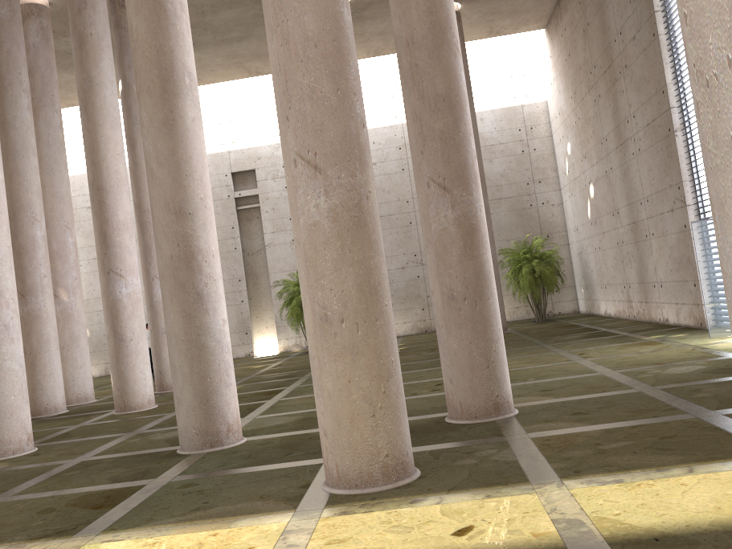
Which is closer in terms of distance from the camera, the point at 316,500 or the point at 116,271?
the point at 316,500

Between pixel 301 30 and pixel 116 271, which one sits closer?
pixel 301 30

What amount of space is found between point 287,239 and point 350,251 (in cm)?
2222

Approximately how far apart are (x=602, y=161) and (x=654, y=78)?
5.30m

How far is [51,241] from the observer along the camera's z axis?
17.8 metres

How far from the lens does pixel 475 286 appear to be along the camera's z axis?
27.5 ft

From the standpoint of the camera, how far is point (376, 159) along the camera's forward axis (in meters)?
27.9

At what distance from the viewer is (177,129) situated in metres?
9.01

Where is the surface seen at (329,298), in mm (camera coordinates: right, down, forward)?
(-307, 204, 6051)

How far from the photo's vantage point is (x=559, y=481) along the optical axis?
5516 mm

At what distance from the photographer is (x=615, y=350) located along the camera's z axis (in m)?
13.6

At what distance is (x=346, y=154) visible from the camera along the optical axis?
612 centimetres

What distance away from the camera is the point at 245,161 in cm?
2826

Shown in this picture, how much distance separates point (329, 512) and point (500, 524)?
1426 mm

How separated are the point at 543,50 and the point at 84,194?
1891 cm

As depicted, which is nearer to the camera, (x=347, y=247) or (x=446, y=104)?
(x=347, y=247)

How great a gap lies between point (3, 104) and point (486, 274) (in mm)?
12998

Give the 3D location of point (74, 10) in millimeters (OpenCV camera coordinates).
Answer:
(-6052, -5469, 14665)

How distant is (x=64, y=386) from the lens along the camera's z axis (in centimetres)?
1774

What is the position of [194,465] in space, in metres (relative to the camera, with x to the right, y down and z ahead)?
(-1.94, 2.16, 8.11)

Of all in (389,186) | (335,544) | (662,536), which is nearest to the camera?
(662,536)

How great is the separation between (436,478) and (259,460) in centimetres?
255

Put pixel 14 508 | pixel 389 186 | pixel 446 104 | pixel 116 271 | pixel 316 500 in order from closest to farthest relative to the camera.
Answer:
1. pixel 316 500
2. pixel 14 508
3. pixel 446 104
4. pixel 116 271
5. pixel 389 186
